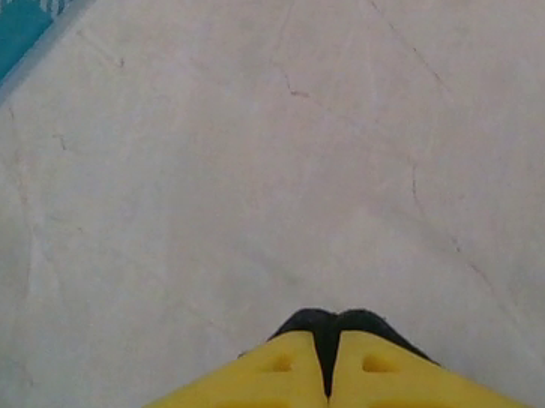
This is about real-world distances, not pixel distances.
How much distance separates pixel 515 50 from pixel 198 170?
0.15 meters

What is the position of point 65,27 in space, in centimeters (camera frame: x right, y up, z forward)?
(-11.8, 10.1, 33.8)

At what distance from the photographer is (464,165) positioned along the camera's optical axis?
241 millimetres

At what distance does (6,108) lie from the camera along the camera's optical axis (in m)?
0.31

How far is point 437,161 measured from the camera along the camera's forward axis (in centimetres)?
24.5

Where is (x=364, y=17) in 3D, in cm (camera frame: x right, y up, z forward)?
(4.4, 9.0, 27.4)

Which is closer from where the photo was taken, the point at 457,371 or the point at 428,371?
the point at 428,371

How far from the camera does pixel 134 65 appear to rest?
299mm

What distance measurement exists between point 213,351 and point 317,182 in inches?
3.21

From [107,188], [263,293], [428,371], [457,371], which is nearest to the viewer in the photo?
[428,371]

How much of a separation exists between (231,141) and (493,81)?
0.12 m

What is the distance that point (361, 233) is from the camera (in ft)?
0.80

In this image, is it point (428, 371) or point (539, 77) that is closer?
point (428, 371)

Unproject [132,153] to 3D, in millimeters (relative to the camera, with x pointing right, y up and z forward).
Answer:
(-65, 24, 284)

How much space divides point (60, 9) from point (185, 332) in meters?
0.25

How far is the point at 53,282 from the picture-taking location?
275 mm

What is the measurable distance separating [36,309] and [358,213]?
147mm

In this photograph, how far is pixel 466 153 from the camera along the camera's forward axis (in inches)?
9.55

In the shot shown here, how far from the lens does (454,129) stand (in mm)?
247

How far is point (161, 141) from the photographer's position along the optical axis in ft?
0.93

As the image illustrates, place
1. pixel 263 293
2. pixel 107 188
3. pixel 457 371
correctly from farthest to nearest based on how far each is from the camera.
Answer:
pixel 107 188 → pixel 263 293 → pixel 457 371

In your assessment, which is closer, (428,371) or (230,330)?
(428,371)
